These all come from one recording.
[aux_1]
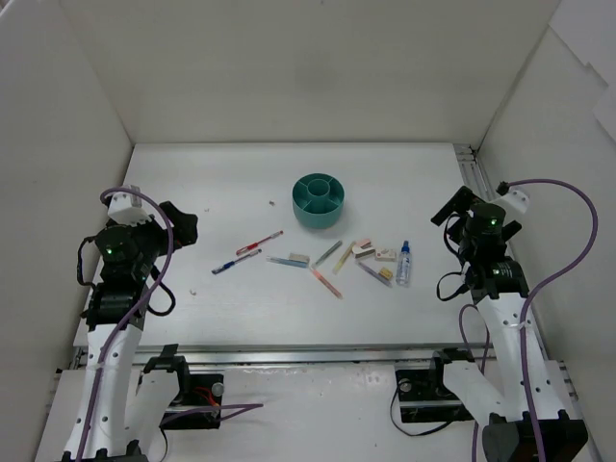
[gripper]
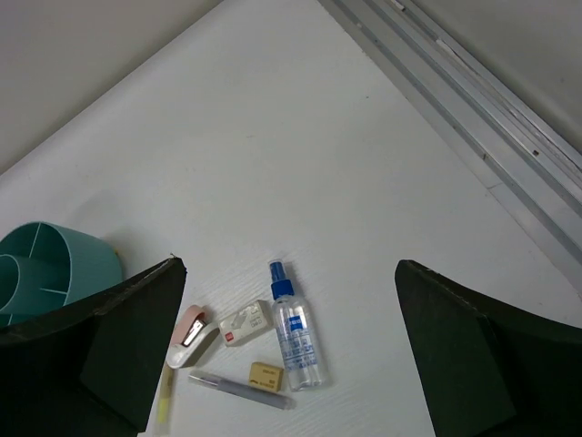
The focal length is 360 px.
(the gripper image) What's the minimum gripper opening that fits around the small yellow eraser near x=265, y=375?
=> Around 2.4 centimetres.
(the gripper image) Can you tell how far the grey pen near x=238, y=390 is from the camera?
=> Around 37.1 centimetres.
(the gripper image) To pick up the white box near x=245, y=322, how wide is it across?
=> Around 3.3 centimetres.
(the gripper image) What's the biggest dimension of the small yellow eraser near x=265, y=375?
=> Around 3.4 centimetres.
